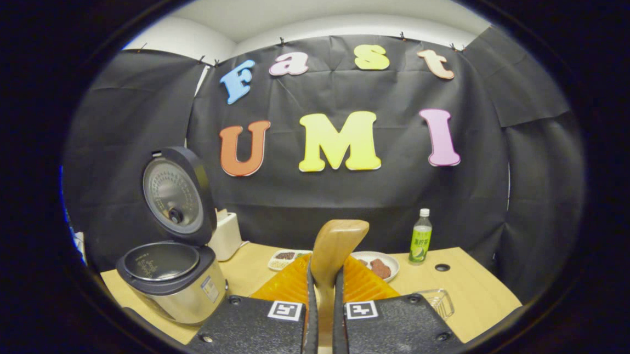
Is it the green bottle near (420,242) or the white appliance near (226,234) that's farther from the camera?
The white appliance lies farther out.

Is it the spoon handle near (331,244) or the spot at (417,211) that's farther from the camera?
The spot at (417,211) lies farther out.

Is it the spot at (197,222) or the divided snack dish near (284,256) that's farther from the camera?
The divided snack dish near (284,256) lies farther out.

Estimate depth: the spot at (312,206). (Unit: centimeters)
Maybe 73.7 cm.

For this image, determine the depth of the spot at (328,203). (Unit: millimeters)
Depth: 728 mm.

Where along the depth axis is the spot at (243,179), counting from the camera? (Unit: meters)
Somewhere near 0.802 m.

